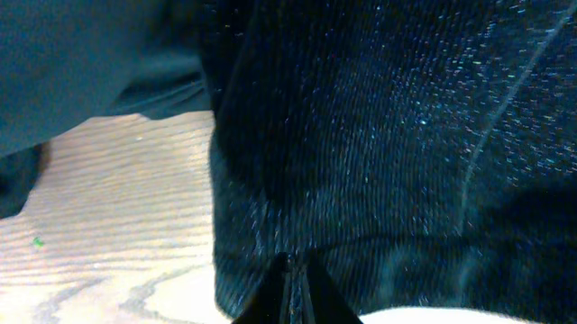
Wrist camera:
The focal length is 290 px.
How far apart are the coarse speckled fabric at (379, 143) and pixel (159, 89) in real space, point to point? (in cm) Leave out the unit. 11.0
Could you estimate how far the coarse speckled fabric at (379, 143) is from the camera? (in cm) Leave out the unit. 13.9
Guess how far pixel (50, 192) is from the lens. (in cm) Leave out the unit. 19.6
For this image, determine the depth of pixel (380, 206). (in cm) Leave out the unit. 14.9
Now find how far pixel (28, 284) is from pixel (535, 139). (in cm) Leave out the unit. 36.1
How much farther from the viewer is pixel (28, 284) than pixel (535, 139)? (in cm) Leave out the unit. 9.7
Identify the one closer to the camera: pixel (178, 75) or pixel (205, 217). pixel (178, 75)
depth of pixel (159, 89)
(in cm) Leave out the unit. 14.3
